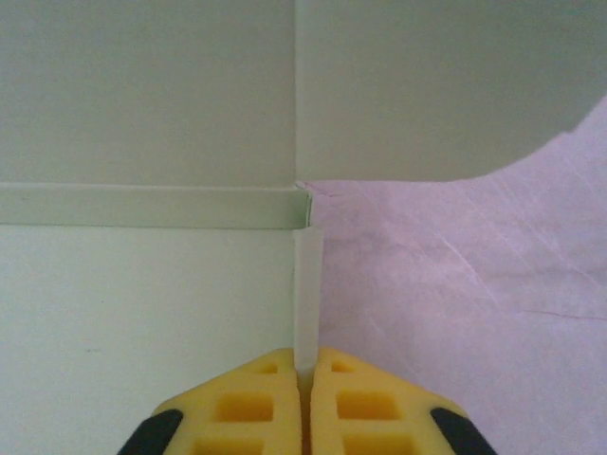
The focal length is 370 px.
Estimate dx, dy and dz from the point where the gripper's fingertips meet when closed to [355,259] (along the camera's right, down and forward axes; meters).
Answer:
(0.016, -0.025, 0.026)

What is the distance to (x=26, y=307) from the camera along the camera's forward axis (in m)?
0.13

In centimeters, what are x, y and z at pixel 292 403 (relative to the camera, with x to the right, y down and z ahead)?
(-0.1, 3.1, 6.6)

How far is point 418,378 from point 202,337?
0.229 ft

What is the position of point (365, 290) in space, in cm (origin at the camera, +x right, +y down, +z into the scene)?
(2.1, 2.0, 11.8)

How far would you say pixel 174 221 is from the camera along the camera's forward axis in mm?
121

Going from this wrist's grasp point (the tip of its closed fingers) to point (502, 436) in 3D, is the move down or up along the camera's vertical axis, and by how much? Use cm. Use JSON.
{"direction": "down", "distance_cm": 2.9}

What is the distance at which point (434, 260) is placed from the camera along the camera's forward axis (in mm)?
116

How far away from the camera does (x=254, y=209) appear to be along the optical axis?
4.48 inches

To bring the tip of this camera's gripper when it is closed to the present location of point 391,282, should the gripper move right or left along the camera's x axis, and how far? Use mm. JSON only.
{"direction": "right", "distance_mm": 28}

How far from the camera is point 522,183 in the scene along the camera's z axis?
4.52 inches

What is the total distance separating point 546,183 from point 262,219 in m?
0.09

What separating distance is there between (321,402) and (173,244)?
78 mm

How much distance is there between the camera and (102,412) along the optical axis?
0.12 metres

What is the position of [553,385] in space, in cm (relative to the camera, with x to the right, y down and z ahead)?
(7.7, 4.8, 11.2)

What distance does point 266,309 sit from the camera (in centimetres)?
12.0

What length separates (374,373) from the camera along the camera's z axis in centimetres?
7.7

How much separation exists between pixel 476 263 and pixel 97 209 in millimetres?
121

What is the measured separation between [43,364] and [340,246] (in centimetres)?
10.8

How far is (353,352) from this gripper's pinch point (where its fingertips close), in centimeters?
3.0

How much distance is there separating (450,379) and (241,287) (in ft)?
0.23

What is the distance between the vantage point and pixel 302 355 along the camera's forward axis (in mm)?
85
